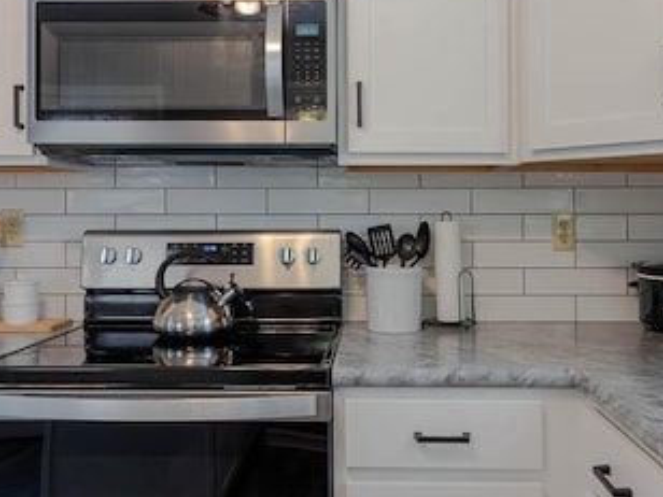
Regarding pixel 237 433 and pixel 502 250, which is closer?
pixel 237 433

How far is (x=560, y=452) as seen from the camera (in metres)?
1.58

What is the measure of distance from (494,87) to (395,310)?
2.05 ft

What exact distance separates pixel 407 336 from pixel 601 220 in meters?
0.70

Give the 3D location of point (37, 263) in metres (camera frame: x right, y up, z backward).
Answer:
(-0.88, -0.04, -2.18)

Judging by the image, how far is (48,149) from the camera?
186 cm

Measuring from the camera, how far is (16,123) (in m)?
1.87

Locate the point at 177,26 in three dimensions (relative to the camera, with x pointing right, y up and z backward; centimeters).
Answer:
(-37, 53, -179)

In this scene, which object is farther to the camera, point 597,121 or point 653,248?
point 653,248

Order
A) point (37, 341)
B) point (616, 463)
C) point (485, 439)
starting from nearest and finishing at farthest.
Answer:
point (616, 463) < point (485, 439) < point (37, 341)

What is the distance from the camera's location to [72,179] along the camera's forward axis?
218 centimetres

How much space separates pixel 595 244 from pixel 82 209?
1490 mm

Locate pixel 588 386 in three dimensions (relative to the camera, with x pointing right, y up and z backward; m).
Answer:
(0.48, -0.26, -1.51)

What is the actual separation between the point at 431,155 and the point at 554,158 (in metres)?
0.29

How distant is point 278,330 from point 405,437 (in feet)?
2.10

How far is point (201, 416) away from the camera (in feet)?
4.90

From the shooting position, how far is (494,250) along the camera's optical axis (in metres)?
2.27

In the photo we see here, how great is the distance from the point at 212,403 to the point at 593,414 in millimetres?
723

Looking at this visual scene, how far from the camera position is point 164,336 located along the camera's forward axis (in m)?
1.85

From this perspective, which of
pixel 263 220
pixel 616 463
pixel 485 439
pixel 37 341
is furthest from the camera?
pixel 263 220

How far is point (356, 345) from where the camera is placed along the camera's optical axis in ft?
6.11

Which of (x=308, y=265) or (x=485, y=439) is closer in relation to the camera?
(x=485, y=439)

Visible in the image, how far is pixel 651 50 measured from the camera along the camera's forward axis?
170 cm
